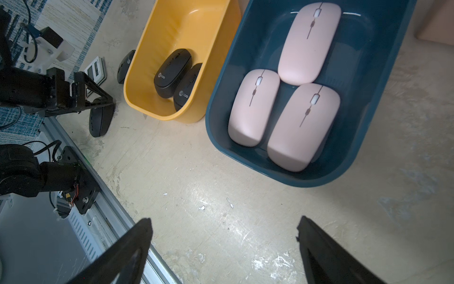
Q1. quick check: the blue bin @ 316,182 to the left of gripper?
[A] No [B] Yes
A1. [A] No

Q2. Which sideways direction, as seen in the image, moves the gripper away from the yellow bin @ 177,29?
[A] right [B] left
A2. [A] right

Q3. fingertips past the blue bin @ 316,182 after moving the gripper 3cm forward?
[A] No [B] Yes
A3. [A] No

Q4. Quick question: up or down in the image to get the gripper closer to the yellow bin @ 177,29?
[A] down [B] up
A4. [B] up

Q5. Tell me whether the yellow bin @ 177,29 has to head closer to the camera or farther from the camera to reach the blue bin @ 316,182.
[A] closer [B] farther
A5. [A] closer

